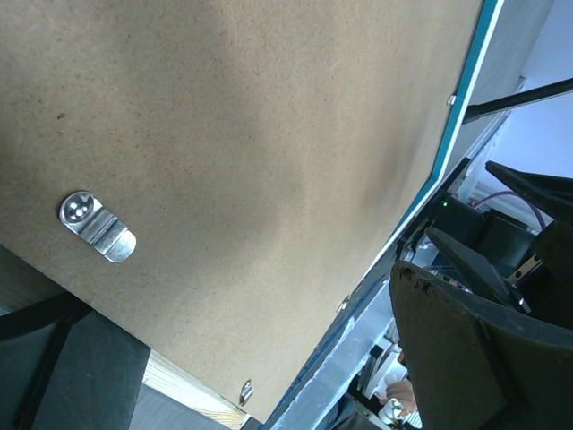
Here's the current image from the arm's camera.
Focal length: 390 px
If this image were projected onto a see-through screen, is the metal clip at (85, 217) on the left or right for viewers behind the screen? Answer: right
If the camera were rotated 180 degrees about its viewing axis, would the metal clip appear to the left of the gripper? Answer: no
